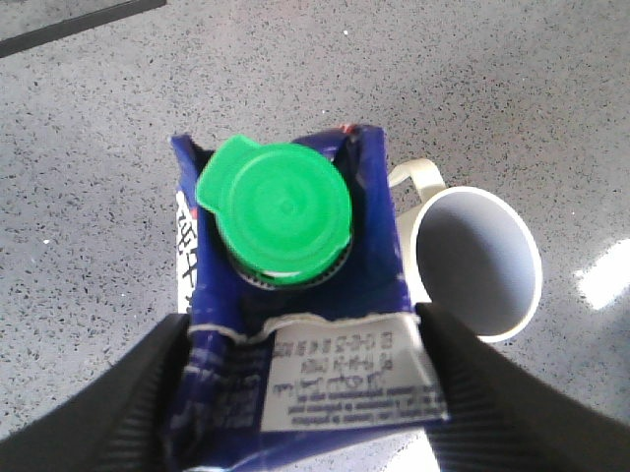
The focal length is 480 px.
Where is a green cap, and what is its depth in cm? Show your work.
Position in the image: (277, 197)
Edge pixels: (220, 147), (334, 261)
Apparent span = sqrt((334 - 220)^2 + (261 - 147)^2) = 161 px
True span ≈ 3.5 cm
Distance from the camera = focal length * true span / apparent span = 480 * 3.5 / 161 = 10.4 cm
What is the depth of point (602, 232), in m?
0.41
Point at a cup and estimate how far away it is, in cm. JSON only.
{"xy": [471, 258], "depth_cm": 30.3}
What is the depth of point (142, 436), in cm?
8.1
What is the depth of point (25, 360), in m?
0.27
